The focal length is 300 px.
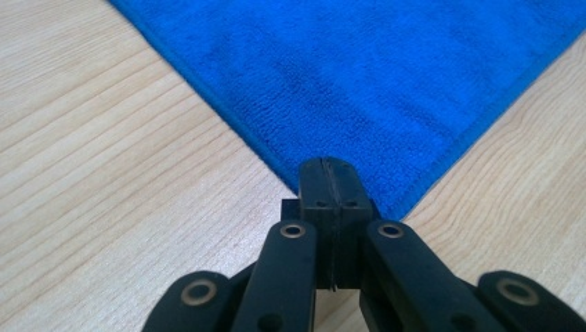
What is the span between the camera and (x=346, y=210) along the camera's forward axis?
0.250 ft

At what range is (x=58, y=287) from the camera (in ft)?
0.33

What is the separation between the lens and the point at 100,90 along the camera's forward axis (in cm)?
13.7

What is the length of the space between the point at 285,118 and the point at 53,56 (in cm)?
12.0

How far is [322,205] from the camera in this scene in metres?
0.08

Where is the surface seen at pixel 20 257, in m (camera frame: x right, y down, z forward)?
(-0.097, 0.033, 0.106)

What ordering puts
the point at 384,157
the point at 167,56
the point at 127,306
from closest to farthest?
the point at 127,306
the point at 384,157
the point at 167,56

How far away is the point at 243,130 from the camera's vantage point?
5.06 inches

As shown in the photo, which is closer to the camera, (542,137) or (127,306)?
(127,306)

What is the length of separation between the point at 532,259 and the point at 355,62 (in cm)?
10.8

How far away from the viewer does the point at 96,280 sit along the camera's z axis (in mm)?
103

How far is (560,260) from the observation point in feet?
0.35

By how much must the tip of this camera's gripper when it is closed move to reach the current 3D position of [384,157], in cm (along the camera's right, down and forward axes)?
(2.8, -1.1, 1.0)

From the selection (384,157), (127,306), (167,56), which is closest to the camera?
(127,306)

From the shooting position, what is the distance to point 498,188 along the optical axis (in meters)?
0.12

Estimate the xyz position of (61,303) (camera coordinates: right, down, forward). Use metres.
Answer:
(-0.078, 0.046, 0.100)

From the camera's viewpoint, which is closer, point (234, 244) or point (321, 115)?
point (234, 244)

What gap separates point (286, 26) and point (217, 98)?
0.06 meters

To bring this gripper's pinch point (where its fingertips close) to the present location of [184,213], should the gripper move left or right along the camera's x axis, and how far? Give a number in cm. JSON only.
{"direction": "left", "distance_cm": 5.1}

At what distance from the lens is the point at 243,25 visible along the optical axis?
155 mm

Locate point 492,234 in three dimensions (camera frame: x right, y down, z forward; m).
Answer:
(0.075, 0.026, 0.112)

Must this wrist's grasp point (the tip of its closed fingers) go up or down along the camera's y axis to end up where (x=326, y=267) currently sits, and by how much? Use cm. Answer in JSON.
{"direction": "down", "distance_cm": 1.9}

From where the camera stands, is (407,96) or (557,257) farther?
(407,96)

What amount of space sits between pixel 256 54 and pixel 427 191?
0.329 ft

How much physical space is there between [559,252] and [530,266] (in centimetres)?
1.3

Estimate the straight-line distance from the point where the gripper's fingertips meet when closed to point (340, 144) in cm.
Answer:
2.3

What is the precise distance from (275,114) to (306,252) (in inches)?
3.19
